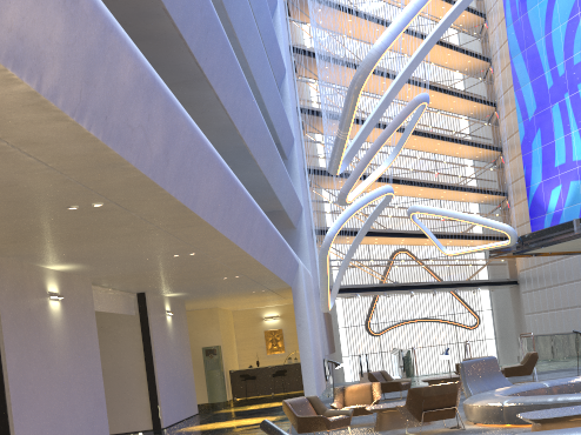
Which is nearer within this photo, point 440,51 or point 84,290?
point 84,290

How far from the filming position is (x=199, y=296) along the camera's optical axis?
3101cm

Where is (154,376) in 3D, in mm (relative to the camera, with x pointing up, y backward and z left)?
(-3959, -25969, 3367)

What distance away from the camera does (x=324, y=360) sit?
38677 millimetres

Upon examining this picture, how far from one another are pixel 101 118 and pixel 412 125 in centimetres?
2245

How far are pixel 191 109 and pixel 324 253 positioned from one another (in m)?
11.0

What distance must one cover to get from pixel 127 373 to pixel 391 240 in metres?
26.1

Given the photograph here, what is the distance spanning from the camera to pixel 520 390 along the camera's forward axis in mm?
17850

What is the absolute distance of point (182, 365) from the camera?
29.8 meters

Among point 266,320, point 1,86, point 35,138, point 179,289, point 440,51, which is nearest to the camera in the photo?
point 1,86

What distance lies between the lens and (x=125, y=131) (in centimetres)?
945

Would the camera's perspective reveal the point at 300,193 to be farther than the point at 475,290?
No

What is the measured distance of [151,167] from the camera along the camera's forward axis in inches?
422

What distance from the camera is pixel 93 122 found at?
8.53 meters

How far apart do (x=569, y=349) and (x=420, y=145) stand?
43.5 feet

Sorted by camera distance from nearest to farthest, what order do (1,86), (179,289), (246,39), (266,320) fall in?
(1,86) → (246,39) → (179,289) → (266,320)

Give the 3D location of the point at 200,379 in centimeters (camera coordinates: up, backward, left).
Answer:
(-596, -3840, 331)

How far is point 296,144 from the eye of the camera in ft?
131

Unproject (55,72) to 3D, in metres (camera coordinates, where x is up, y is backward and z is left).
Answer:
(0.97, -7.41, 1.59)

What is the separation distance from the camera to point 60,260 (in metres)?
17.2

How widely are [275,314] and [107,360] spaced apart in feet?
56.2

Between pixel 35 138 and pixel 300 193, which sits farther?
pixel 300 193

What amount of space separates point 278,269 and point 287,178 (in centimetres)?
580
